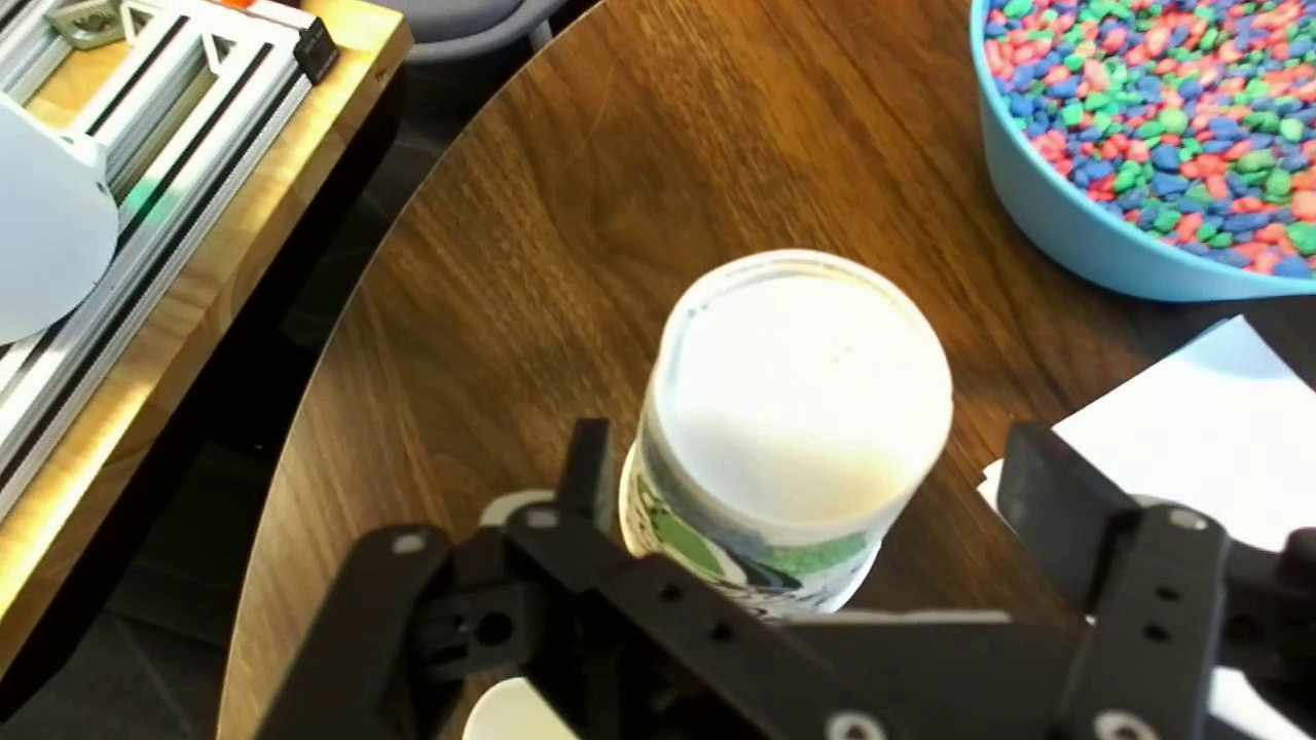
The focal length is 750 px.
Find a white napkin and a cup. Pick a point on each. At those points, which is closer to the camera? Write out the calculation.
White napkin: pixel (1195, 435), depth ~ 26.0 cm
Cup: pixel (788, 445), depth ~ 14.5 cm
Comparison: 14.5 < 26.0
Closer to the camera: cup
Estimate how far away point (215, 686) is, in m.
1.215
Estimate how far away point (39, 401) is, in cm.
47.5
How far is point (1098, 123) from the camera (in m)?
0.260
